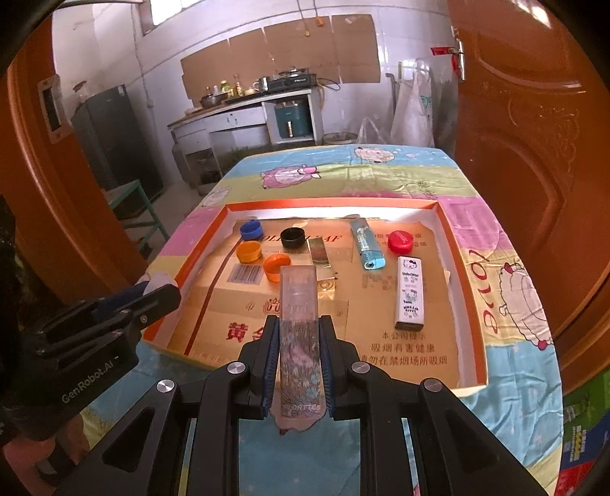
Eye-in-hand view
Operator: How much more remote from the camera is pixel (270, 179) than pixel (411, 266)?
A) 23.7 cm
B) 43.6 cm
Robot: A
Operator: Find the distance between pixel (142, 285) and the camera.
A) 15.8 cm
B) 7.6 cm
Robot: A
Operator: From this vantage point, how far off is pixel (260, 109)?
A) 137.4 cm
B) 91.7 cm
Robot: A
Operator: Please compare pixel (139, 245) and pixel (481, 341) and say which is nearer to the camera.
A) pixel (139, 245)
B) pixel (481, 341)
Robot: B
